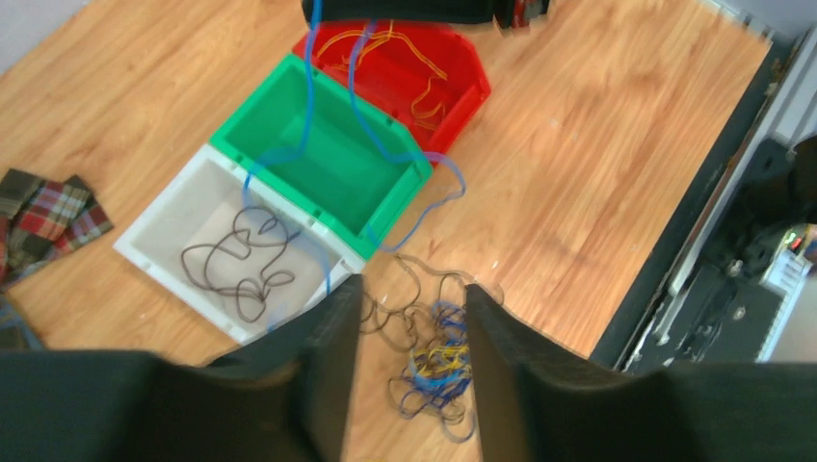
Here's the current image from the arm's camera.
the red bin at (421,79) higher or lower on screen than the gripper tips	higher
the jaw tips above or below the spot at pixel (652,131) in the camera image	below
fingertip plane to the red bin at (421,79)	14.8 in
